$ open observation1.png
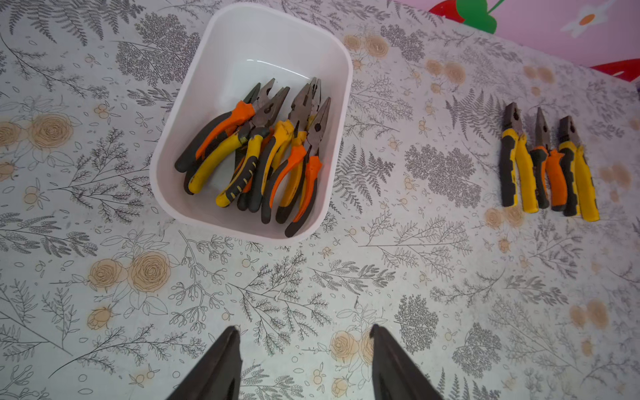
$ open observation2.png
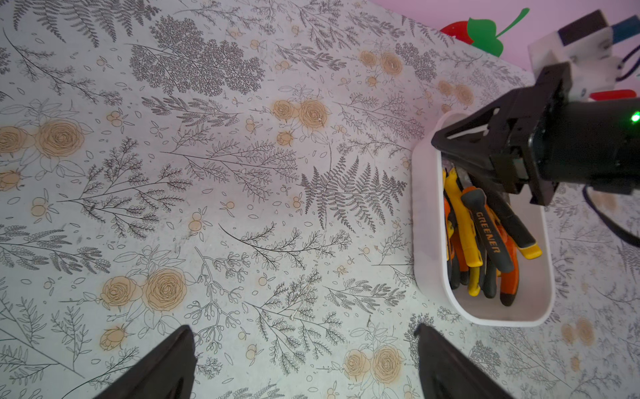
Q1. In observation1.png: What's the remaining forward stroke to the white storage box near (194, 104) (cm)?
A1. 19.8 centimetres along the approach axis.

